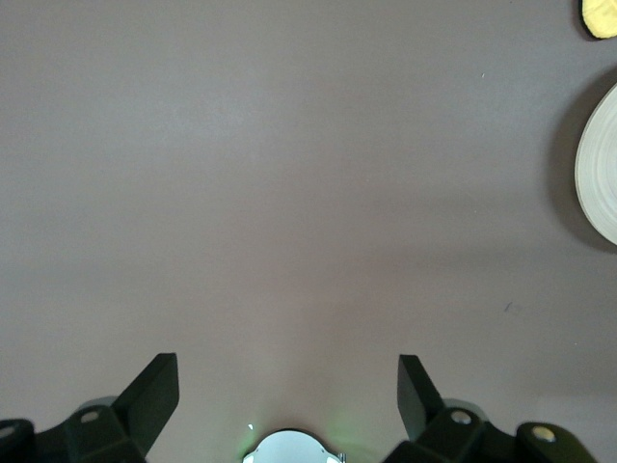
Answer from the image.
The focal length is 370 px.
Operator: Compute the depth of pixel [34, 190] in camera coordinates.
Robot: 62.9 centimeters.
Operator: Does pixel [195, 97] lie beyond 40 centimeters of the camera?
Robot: Yep.
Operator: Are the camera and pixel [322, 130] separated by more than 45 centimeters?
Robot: Yep.
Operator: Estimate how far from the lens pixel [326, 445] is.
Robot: 70.9 centimeters.
